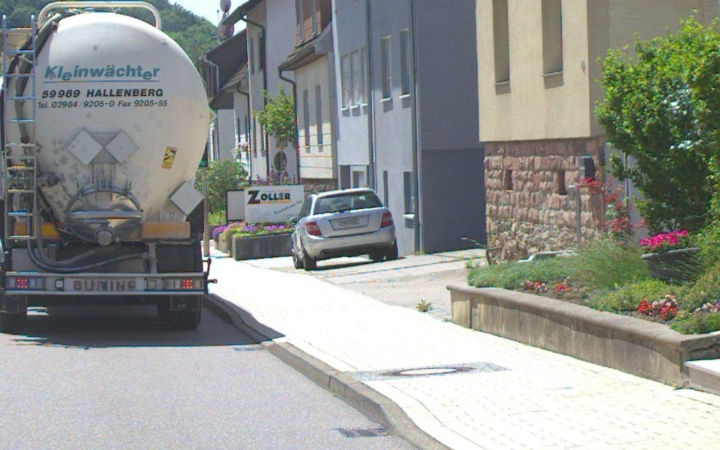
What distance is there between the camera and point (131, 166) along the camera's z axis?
2648 cm

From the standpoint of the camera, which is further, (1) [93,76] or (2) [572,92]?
(2) [572,92]

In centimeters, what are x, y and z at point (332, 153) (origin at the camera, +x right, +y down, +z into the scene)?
(-73, -190, 6426)

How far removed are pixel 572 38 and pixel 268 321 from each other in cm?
594

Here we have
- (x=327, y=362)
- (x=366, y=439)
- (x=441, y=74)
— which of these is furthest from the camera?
(x=441, y=74)

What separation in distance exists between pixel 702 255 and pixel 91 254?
967cm

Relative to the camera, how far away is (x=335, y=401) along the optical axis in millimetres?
18240

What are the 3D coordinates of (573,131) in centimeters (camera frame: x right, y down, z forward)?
(284, -124, 3195)

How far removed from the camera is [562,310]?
20475mm

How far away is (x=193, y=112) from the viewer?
87.7 feet

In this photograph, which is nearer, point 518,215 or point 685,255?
point 685,255

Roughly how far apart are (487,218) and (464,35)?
3.42 m

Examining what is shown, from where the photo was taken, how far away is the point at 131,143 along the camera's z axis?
26373 mm

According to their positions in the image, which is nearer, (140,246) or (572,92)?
(140,246)

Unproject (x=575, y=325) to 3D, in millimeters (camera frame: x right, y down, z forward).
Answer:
(1805, 832, 19973)

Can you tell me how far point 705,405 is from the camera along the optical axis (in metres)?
15.0

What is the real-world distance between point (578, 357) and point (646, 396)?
362 cm

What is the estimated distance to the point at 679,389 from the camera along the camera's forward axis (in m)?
16.1

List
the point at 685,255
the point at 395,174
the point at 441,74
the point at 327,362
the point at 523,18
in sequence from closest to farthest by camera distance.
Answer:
the point at 685,255
the point at 327,362
the point at 523,18
the point at 441,74
the point at 395,174

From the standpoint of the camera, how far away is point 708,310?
716 inches

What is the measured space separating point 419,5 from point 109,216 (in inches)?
848

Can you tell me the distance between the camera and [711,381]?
15.9 m

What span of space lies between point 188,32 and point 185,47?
1.02 ft
